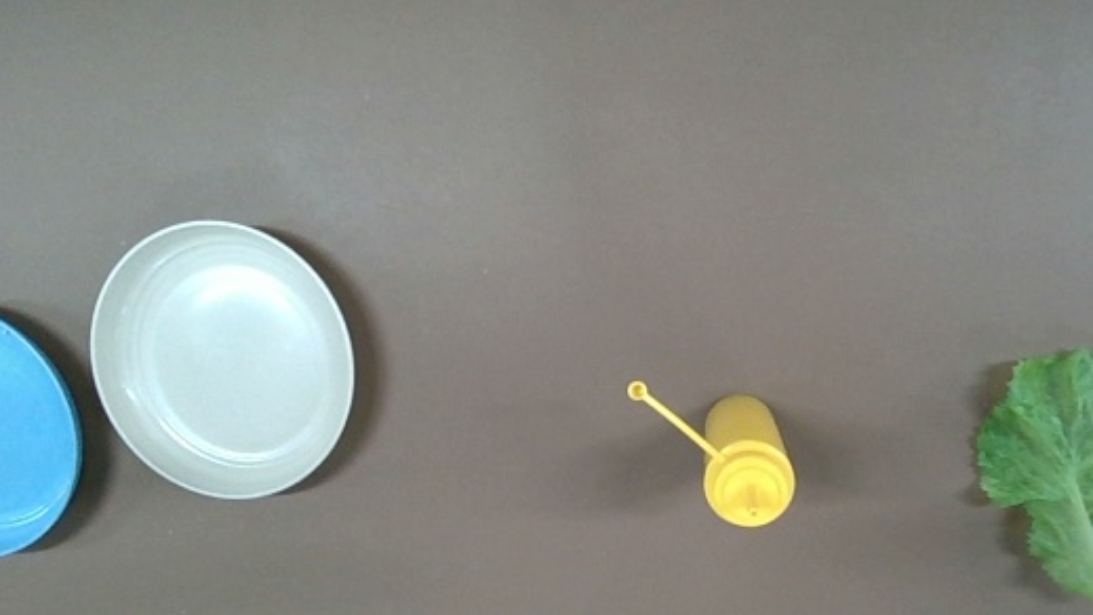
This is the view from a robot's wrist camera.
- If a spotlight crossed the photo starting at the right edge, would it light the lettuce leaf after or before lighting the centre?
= before
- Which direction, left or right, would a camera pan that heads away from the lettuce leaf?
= left
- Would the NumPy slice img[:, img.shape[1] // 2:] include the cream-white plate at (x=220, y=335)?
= no
